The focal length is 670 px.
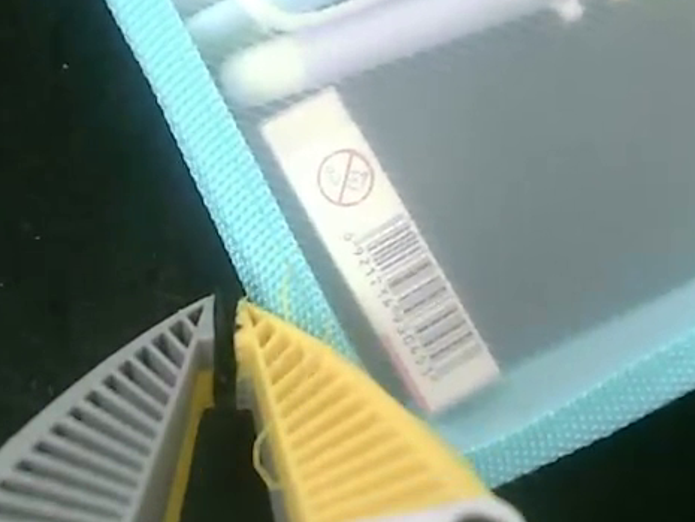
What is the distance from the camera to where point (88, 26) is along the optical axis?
0.565ft

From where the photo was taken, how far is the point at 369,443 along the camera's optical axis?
10.0 cm

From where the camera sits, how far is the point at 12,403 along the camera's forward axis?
16.1 cm

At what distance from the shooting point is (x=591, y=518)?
0.15m

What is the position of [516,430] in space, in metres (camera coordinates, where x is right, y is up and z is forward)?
(0.036, -0.036, 0.149)

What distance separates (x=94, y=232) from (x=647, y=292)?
13.4 cm

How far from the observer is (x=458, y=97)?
6.29 inches

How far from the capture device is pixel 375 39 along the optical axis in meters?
0.16

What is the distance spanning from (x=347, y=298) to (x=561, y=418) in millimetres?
52

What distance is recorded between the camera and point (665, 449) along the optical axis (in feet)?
0.50

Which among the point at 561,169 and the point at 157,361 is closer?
the point at 157,361

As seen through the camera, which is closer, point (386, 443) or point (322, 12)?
point (386, 443)

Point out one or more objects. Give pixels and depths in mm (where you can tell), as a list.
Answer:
- pens (428,5)
- white barcoded label (390,259): 155 mm

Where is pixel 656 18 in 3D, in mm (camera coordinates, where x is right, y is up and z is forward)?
(76, 60, 170)

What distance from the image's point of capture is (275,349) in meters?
0.12

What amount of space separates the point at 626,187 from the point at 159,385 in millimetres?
119

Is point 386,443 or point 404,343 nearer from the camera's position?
point 386,443

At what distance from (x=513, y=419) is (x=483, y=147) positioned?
0.06 metres
